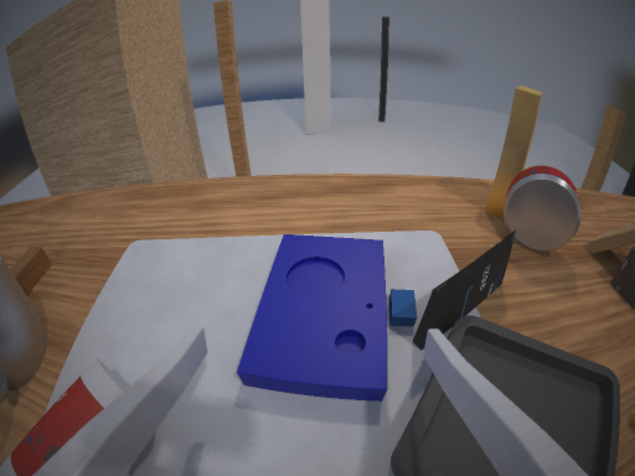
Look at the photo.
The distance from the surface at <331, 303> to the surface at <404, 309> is 0.052m.
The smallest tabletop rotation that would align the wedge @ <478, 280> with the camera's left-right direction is 31 degrees.
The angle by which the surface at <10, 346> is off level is 85 degrees.
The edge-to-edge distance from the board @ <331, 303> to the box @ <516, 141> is 0.160m.
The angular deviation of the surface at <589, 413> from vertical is 90 degrees.
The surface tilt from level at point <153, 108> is 90 degrees.
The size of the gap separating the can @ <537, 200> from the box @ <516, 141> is 0.005m.
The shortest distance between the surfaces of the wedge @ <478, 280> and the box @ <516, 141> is 0.106m.
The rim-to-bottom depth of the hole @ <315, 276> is 0.004m.
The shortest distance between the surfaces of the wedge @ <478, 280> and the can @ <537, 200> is 0.066m.
